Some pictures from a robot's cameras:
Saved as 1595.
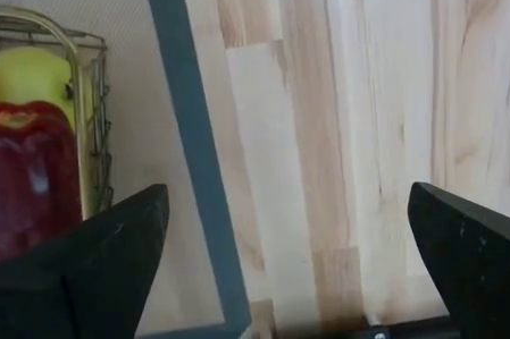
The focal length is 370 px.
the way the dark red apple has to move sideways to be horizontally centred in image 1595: right.
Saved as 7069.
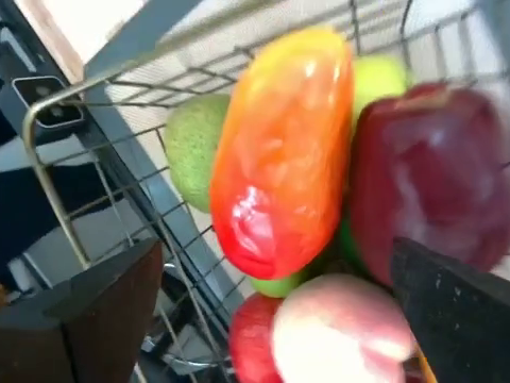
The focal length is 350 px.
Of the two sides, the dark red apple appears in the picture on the right.
